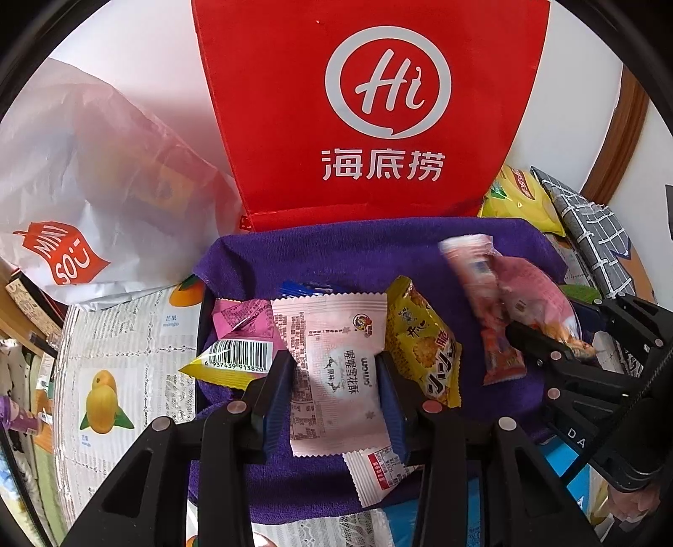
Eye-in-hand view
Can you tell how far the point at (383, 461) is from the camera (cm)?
roughly 12.1 cm

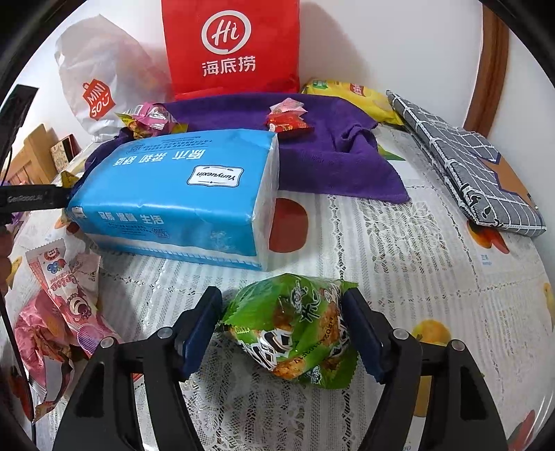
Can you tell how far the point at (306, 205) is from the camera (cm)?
roughly 17.2 cm

